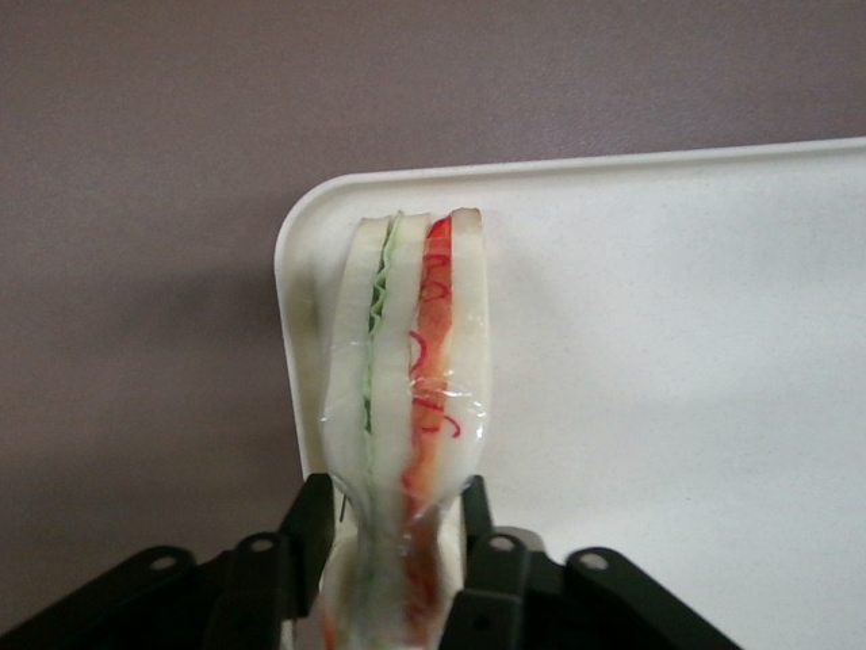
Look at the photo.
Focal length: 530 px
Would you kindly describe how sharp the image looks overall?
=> Slightly soft and grainy
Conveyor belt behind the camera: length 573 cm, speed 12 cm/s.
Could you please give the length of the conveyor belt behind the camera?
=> 573 cm
How close are the fingertips to the spot at pixel (406,392), distance-wise? In centimeters, please. Round it. Leave out the unit.
=> 4
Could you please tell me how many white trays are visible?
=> One white tray
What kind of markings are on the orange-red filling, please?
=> Curved, bright red squiggles
